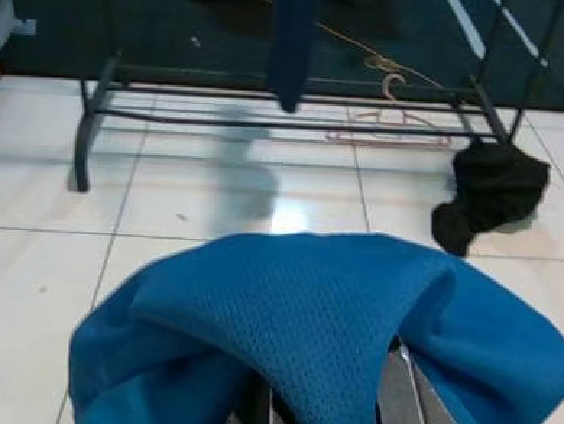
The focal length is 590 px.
distance from camera to the spot at pixel (x=127, y=398)?
Close to 11.3cm.
Check whether the distance from the camera to the spot at pixel (x=297, y=304) is below 10cm.
yes
What's the z-distance of the spot at pixel (x=127, y=417) from the camera?
Close to 11.1cm.
